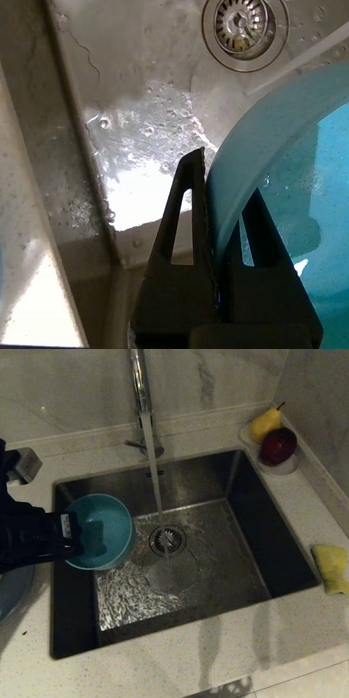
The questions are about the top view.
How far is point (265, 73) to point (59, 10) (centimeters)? 26.9 centimeters
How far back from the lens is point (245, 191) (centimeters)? 8.1 centimeters
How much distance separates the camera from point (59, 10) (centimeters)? 40.2 centimeters
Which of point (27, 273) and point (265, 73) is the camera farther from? Point (265, 73)
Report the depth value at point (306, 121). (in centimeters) 7.4 centimeters
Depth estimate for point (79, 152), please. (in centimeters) 40.8 centimeters
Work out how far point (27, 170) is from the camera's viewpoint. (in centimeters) 21.0 centimeters
